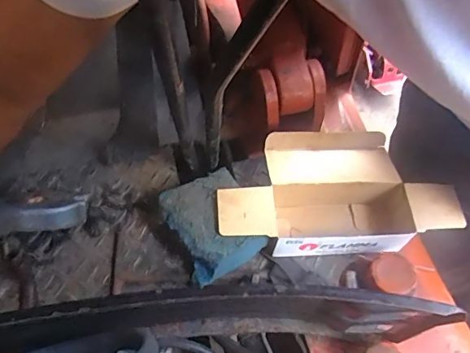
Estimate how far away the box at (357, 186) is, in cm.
62.4
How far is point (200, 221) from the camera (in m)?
0.555
